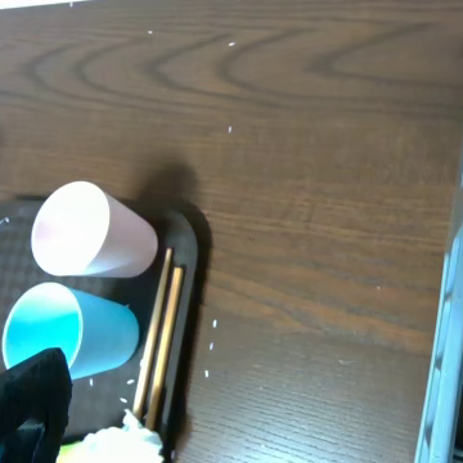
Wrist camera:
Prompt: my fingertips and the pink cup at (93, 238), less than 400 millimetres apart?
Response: yes

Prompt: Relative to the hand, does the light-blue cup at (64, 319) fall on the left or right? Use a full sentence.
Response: Relative to the gripper, the light-blue cup at (64, 319) is on the left.

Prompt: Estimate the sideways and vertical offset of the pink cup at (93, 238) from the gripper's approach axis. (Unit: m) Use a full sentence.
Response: The sideways and vertical offset from the gripper's axis to the pink cup at (93, 238) is 0.156 metres left and 0.073 metres down.

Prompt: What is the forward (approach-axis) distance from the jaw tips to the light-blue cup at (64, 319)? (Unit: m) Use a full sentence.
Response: The fingertips would draw level with the light-blue cup at (64, 319) after a forward move of 0.216 metres.

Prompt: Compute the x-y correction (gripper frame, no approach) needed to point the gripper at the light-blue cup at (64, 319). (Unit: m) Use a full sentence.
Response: The alignment correction needed for the light-blue cup at (64, 319) in the end effector's frame is 0.191 metres left and 0.145 metres down.

